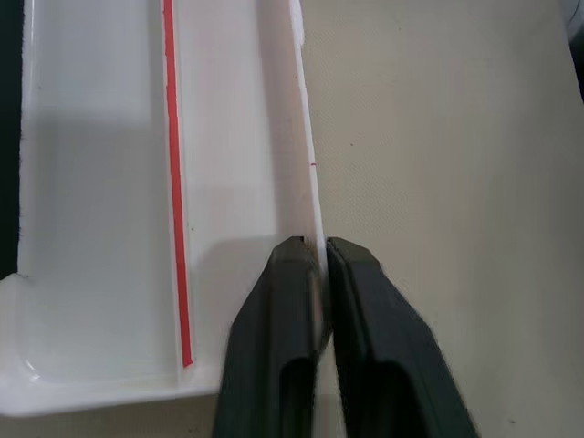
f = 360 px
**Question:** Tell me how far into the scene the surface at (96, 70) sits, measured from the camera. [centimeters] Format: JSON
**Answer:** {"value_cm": 10.8}

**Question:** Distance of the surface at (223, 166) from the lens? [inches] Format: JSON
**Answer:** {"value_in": 4.3}

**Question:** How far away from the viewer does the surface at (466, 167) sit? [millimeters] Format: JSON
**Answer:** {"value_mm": 120}

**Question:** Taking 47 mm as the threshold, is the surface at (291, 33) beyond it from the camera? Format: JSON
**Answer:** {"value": true}

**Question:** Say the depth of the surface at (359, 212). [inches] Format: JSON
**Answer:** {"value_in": 4.5}

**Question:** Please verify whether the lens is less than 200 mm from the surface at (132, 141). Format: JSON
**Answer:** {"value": true}

